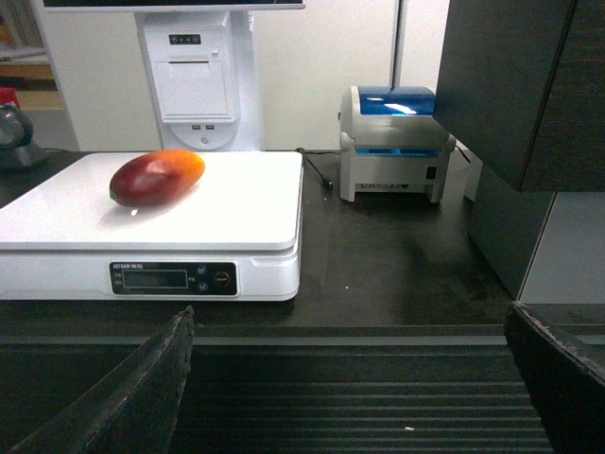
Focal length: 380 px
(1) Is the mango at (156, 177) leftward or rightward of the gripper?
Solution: Left
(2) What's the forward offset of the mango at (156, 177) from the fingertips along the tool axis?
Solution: 12.4 inches
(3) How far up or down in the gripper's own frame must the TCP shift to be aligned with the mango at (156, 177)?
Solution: 3.4 inches down
